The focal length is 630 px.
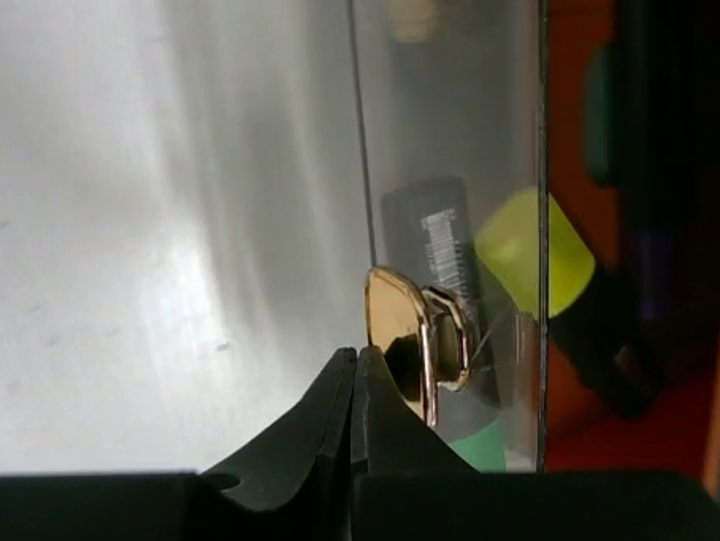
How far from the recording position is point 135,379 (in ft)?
0.784

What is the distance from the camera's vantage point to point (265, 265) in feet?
0.820

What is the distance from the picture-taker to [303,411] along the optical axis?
0.336 feet

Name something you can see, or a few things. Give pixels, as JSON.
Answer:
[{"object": "small clear-fronted drawer", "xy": [451, 213]}]

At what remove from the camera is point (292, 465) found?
0.079 metres

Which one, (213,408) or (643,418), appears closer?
(643,418)

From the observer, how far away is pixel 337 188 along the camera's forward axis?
25.4 cm

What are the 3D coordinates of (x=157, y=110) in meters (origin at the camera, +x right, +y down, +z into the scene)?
(-0.069, -0.054, 0.216)

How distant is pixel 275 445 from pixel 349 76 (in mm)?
184

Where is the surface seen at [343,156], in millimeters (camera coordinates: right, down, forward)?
(-6, -45, 251)

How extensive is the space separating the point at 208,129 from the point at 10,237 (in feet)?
0.243

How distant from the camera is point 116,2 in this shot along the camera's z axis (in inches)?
7.92

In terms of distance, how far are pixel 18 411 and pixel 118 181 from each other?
0.089 m

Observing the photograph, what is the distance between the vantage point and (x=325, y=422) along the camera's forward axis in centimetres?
9.6

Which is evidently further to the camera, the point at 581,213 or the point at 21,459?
the point at 21,459

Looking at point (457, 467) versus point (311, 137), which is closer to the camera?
point (457, 467)

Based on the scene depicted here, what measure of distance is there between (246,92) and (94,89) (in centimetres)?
5.1

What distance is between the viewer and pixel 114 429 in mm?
241
